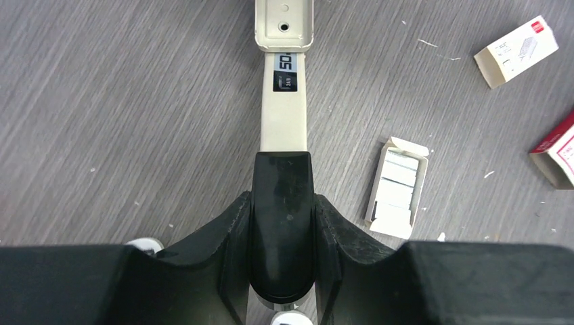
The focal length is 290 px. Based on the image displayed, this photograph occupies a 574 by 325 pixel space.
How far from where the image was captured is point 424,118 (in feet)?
0.737

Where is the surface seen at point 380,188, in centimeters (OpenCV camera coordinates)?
(6.6, 1.7, 20.4)

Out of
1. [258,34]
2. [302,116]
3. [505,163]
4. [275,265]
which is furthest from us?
[505,163]

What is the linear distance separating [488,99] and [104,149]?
0.290 metres

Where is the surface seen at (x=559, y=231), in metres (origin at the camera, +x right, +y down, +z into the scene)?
(0.219, 0.054, 0.233)

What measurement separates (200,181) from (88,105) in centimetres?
9.1

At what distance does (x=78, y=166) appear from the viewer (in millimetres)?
191

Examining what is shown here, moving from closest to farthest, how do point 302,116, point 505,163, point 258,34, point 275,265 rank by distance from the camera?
point 275,265
point 302,116
point 258,34
point 505,163

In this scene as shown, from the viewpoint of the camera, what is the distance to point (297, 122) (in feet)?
0.484

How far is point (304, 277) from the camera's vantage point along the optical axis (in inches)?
4.54

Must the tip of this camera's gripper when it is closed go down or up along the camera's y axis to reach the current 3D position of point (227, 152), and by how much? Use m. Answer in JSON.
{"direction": "up", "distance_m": 0.027}

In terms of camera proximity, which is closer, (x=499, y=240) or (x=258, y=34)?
(x=258, y=34)

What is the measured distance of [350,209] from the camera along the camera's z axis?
0.698ft

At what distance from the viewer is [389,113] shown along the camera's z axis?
0.221m

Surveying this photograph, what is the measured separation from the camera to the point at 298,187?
0.129m

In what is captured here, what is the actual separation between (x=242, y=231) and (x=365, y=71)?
16.4 cm

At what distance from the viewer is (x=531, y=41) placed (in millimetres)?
221

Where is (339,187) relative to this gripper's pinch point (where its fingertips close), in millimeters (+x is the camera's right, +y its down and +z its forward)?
(41, -1, 63)

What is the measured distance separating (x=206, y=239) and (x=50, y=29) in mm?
208

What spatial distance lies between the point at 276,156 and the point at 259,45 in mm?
75

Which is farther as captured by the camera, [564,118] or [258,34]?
[564,118]

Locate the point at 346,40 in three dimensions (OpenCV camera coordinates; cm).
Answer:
(4.6, -9.4, 22.1)

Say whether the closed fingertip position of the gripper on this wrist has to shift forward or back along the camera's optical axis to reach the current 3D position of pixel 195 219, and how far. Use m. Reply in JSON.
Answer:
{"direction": "forward", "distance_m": 0.049}

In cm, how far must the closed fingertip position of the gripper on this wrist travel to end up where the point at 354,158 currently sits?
8.7

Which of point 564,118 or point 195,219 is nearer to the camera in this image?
point 195,219

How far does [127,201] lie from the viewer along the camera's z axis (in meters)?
0.194

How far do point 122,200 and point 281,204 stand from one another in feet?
0.417
